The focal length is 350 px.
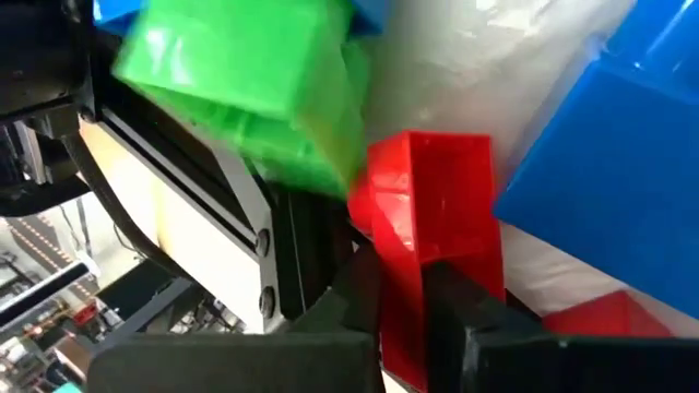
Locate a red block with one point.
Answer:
[430,236]

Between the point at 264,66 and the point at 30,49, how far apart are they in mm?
128

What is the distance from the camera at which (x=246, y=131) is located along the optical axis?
3.26 inches

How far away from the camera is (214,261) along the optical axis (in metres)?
0.244

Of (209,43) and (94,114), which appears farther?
(94,114)

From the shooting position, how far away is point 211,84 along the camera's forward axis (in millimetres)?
70

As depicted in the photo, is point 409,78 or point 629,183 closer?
point 629,183

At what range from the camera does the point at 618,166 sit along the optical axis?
7.4cm

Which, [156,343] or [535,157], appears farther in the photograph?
[535,157]

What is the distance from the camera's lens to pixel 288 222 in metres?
0.116

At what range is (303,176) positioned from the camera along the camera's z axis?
0.103 m

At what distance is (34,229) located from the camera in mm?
2873

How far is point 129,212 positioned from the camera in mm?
265

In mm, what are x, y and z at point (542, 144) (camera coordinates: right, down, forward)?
(42, -12, 78)

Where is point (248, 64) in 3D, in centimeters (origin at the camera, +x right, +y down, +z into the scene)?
(-2.0, -2.6, 6.9)

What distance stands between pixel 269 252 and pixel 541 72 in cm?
9.3

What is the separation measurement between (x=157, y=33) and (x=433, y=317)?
81 mm
